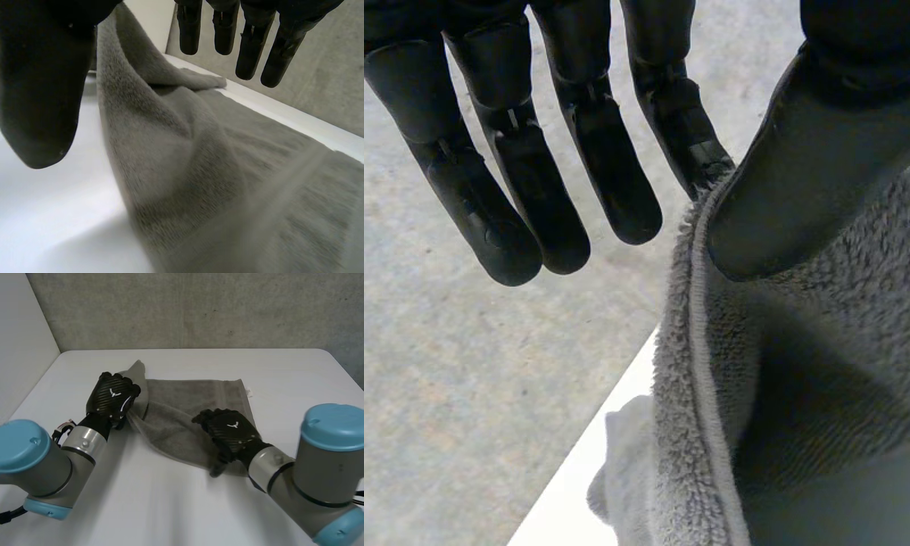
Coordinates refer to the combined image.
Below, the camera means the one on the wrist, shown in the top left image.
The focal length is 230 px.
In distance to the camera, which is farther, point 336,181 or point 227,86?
point 227,86

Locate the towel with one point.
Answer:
[217,171]

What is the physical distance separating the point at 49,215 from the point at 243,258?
15.9cm

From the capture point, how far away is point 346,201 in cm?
27.3

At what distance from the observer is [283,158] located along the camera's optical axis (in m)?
0.331

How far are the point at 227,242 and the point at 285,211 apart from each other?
0.279 feet

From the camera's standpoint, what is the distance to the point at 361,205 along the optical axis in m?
0.274

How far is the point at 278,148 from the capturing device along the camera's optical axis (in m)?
0.355

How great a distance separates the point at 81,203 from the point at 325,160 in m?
0.362

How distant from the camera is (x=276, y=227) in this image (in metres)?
0.208

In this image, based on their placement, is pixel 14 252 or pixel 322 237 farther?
pixel 322 237

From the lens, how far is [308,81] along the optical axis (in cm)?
62.7

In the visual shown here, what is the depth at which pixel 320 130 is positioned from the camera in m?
0.537

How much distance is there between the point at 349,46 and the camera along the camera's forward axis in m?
0.550

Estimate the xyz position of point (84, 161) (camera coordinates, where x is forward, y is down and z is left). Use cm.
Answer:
(24.6, 3.0, 10.6)

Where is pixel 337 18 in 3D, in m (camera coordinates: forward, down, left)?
(0.557, -0.293, -0.395)

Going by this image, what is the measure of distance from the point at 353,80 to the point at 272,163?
0.430 metres

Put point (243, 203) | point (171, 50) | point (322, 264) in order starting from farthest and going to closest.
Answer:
point (171, 50), point (243, 203), point (322, 264)
